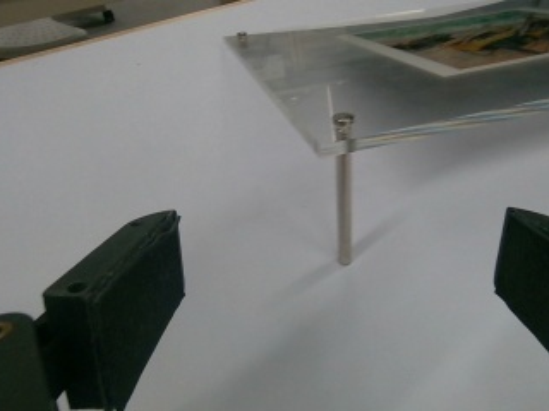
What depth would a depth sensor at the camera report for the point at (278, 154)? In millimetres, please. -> Approx. 224 millimetres
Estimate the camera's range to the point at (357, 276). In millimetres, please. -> Approx. 165 millimetres
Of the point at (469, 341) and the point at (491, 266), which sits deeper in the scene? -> The point at (491, 266)
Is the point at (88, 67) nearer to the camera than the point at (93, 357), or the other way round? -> The point at (93, 357)
